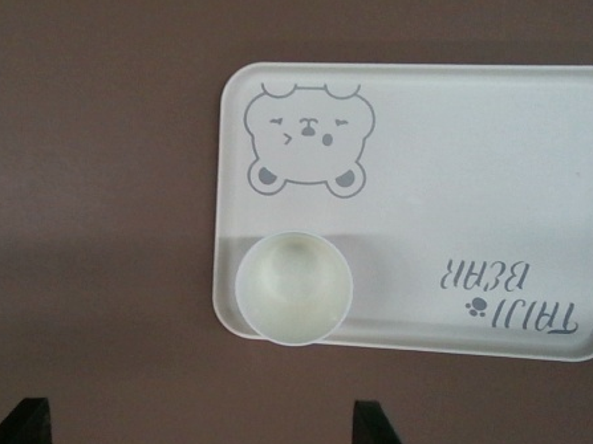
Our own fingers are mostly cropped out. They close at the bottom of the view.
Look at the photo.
Query: left or right of the gripper, the white cup?
Result: right
Query: Where do I need to move, side to side and up and down, to be pointing at the tray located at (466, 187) (meters)?
Result: 0.190 m right, 0.077 m up
